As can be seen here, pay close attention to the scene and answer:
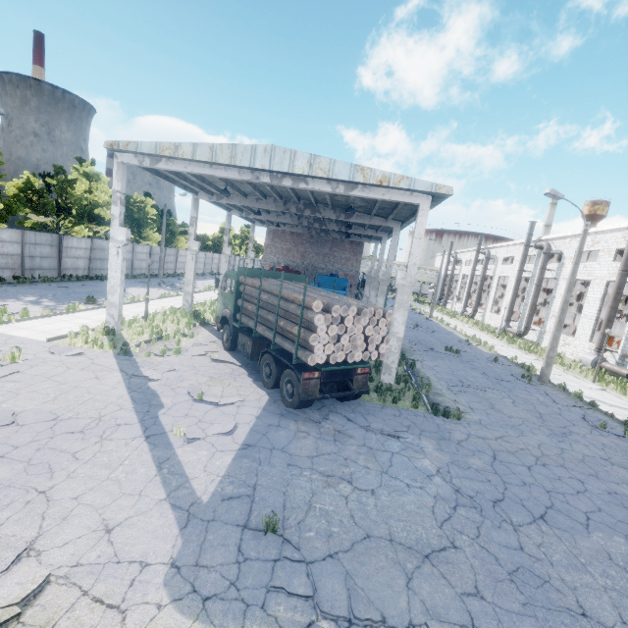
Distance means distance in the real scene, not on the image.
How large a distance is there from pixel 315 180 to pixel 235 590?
12.7 m

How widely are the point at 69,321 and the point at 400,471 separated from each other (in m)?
16.5

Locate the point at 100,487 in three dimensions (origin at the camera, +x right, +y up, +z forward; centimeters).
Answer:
(-391, -318, 576)

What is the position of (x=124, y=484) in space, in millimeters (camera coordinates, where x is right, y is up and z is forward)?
(-3576, -3207, 5914)

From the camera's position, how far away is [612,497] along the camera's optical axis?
7.95 meters

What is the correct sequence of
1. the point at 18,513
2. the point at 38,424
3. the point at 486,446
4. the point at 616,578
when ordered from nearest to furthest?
the point at 18,513 < the point at 616,578 < the point at 38,424 < the point at 486,446

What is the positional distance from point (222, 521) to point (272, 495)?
1.07 m

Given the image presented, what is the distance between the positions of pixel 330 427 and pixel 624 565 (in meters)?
6.43

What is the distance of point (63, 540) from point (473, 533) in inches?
276

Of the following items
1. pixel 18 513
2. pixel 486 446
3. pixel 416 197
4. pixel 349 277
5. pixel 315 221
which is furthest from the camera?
pixel 349 277

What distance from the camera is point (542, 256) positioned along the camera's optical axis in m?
34.0

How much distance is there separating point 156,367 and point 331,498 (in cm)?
813

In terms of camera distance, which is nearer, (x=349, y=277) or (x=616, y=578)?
(x=616, y=578)

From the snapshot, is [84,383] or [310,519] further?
[84,383]

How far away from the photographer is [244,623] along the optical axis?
3.99 meters

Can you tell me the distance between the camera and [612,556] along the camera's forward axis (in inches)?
237

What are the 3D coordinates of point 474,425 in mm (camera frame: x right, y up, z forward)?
(5552, -3854, 10867)

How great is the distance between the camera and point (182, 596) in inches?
165

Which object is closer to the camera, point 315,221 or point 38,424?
point 38,424

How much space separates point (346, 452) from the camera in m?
8.05

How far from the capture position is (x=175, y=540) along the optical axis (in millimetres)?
4961

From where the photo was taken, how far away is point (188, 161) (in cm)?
1324

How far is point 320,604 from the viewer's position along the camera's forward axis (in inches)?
170
